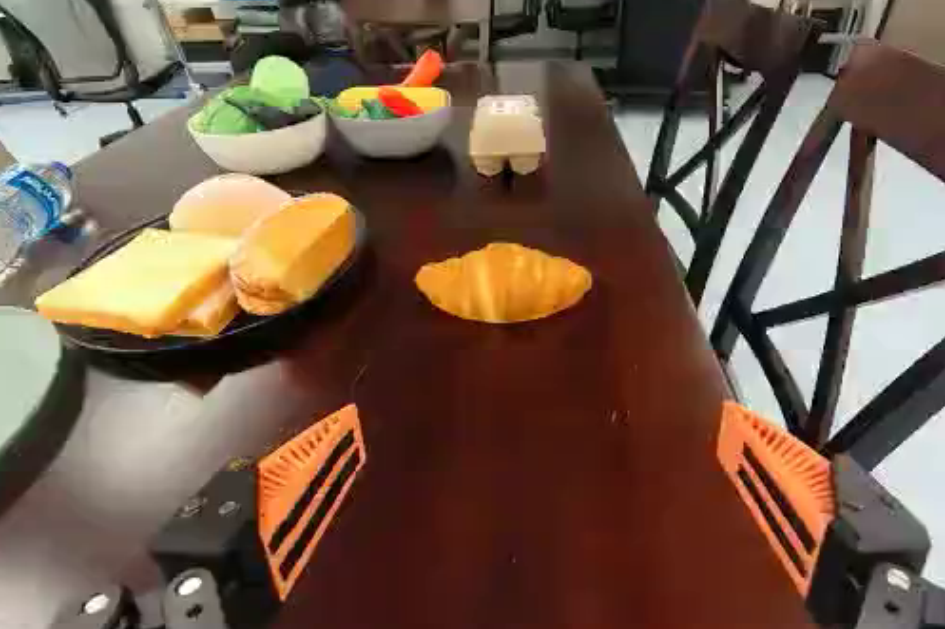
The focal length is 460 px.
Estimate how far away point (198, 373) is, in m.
0.33
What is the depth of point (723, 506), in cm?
25.3
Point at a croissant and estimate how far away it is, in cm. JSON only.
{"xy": [506, 285], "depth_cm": 35.5}
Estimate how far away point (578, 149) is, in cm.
67.1
